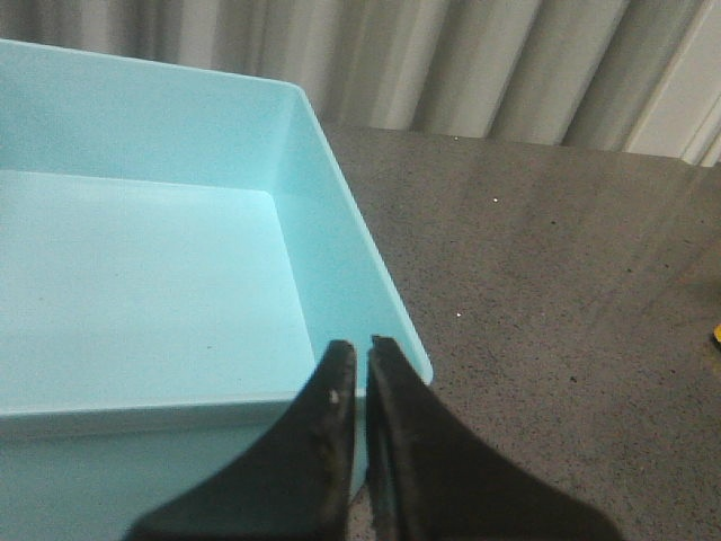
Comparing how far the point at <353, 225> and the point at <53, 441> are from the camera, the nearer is the point at <53, 441>.
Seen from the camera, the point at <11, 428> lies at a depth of 17 centimeters.
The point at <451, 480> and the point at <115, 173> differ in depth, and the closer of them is the point at <451, 480>.
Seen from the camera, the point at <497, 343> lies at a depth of 42 centimeters.
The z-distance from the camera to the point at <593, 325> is 47 centimeters.
